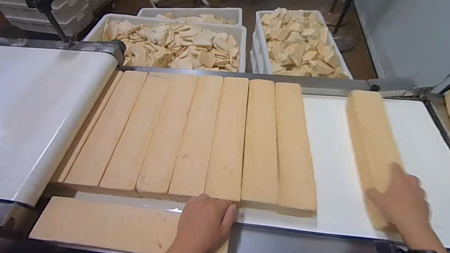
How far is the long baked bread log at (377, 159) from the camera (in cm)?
52.8
